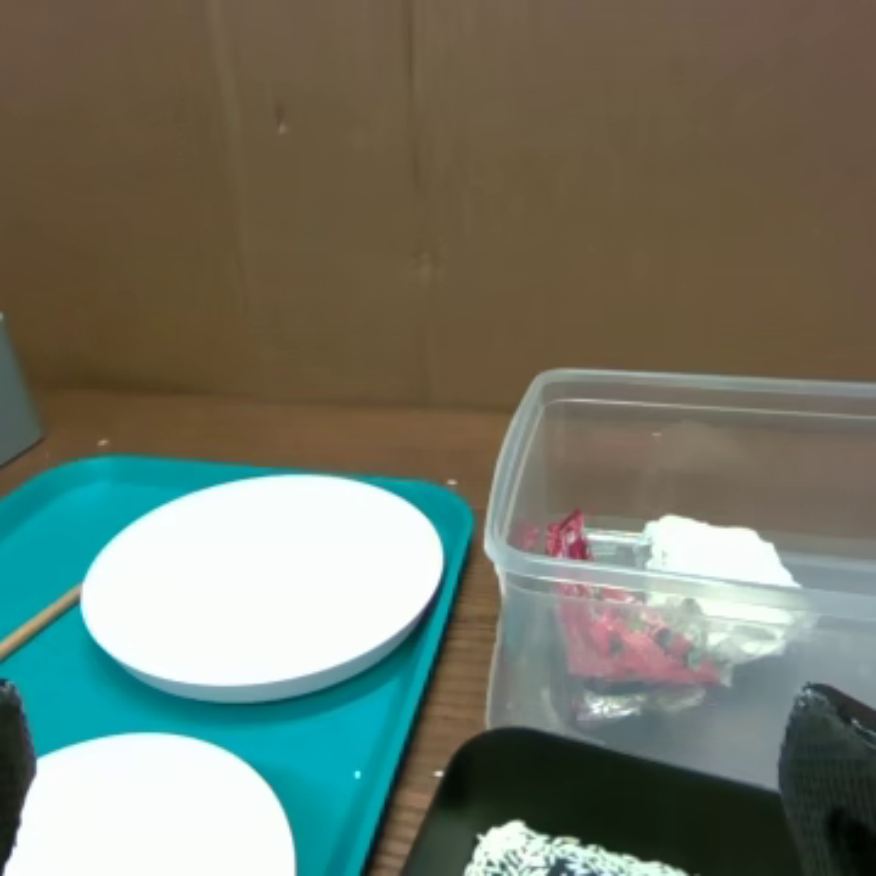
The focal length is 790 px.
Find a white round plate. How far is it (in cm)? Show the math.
Location: (259, 587)
Edges: (83, 619), (440, 559)
Span in pixels = √((440 - 83)² + (619 - 559)²) = 362 px
True span ≈ 17.9 cm
Depth = focal length · true span / span in pixels = 790 · 17.9 / 362 = 39.1 cm
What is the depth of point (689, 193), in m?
0.528
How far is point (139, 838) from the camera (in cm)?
26.1
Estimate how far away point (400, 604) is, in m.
0.387
